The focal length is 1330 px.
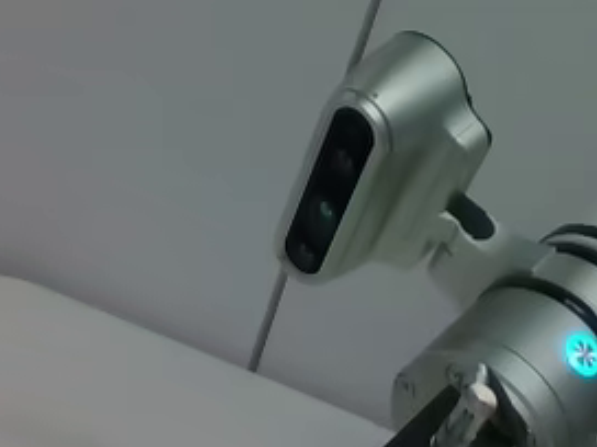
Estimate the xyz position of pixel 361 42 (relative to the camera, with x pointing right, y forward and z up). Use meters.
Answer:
(0.039, 0.823, 0.112)

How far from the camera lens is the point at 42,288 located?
0.879 m

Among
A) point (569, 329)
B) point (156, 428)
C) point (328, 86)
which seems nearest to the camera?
point (569, 329)

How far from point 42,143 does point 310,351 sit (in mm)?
225

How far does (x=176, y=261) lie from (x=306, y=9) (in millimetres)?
183

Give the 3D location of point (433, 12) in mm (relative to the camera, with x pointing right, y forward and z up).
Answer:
(82, 807, 129)

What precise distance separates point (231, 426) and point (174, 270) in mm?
165

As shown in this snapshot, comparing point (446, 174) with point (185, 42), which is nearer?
point (446, 174)

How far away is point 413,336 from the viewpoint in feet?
2.716

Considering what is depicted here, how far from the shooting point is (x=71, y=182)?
88.5cm

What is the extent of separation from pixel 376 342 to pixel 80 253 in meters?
0.206

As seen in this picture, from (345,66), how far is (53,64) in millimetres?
198

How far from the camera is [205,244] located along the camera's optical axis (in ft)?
2.830

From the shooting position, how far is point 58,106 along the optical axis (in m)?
0.883

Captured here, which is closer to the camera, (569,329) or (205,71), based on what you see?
(569,329)

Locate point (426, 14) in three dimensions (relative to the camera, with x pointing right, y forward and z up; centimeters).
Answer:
(7.8, 80.8, 12.8)

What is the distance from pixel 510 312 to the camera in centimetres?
45.9

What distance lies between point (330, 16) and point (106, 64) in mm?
153

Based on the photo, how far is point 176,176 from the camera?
86.4 cm

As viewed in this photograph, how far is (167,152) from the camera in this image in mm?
864

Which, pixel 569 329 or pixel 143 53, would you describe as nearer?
pixel 569 329

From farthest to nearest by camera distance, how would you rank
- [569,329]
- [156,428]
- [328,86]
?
[328,86]
[156,428]
[569,329]

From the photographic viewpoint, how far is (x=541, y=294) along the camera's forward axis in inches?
18.31
